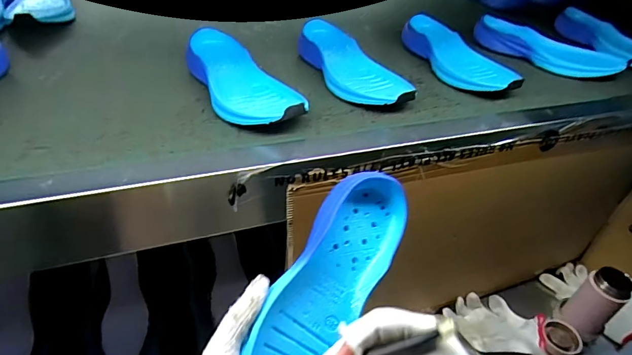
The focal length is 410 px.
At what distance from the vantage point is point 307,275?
373 millimetres

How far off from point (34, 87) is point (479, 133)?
61.3cm

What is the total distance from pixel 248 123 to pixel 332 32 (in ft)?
0.99

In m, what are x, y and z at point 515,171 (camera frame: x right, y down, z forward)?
(0.383, -0.011, 0.781)

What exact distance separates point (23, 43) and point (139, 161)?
0.45 m

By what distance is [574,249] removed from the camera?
89.3 cm

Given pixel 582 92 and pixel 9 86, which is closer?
pixel 9 86

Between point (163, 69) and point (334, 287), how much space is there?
0.44m

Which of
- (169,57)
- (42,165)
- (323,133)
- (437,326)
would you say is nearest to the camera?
(437,326)

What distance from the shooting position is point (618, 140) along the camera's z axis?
0.68 meters

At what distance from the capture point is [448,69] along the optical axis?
67.6 centimetres

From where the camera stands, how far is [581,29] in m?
0.88

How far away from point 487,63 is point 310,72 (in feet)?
0.98

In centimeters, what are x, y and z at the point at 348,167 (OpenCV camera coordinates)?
(3.9, -1.3, 49.4)

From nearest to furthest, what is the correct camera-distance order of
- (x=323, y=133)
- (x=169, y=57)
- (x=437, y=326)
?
1. (x=437, y=326)
2. (x=323, y=133)
3. (x=169, y=57)

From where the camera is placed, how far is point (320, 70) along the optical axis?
0.65 meters

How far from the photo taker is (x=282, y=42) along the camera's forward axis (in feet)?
2.46

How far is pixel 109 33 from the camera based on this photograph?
732mm

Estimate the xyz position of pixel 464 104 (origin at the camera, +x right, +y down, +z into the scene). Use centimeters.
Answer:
(22.6, -11.1, 61.6)

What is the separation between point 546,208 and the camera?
0.79 metres

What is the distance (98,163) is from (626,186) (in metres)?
0.89

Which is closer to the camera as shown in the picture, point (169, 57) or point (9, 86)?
point (9, 86)

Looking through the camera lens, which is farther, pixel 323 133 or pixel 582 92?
pixel 582 92
